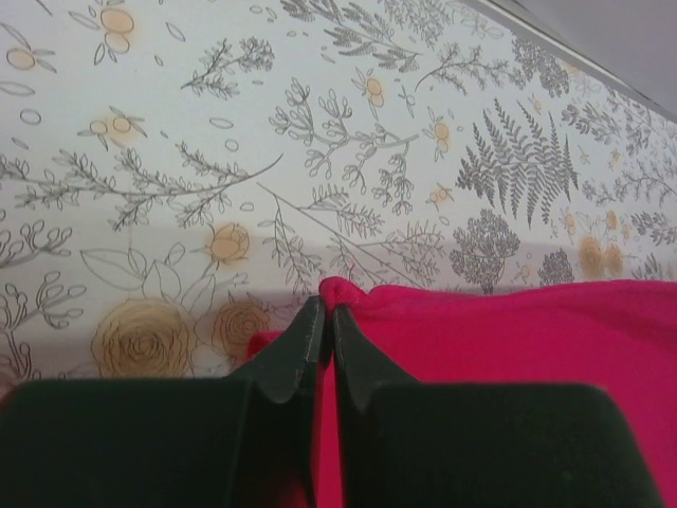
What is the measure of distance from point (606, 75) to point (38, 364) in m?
0.541

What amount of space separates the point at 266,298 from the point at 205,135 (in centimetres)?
8.1

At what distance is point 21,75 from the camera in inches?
6.19

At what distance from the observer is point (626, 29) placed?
0.398 m

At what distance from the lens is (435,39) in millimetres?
284

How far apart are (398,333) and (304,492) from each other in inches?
6.29

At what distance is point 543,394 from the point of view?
33mm

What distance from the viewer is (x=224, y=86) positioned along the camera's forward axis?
0.200 metres

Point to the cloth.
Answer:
(508, 339)

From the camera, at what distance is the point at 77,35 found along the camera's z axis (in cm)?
16.9

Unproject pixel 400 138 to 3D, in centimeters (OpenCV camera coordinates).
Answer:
(4.3, -7.4, 25.6)

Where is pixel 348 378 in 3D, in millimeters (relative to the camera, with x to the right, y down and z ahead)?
(3, 23, 78)

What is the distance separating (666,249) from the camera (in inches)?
17.40

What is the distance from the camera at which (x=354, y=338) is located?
0.340ft

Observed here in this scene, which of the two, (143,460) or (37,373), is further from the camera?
(37,373)

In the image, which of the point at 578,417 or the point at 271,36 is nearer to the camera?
the point at 578,417

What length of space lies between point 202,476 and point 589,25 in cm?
50.6
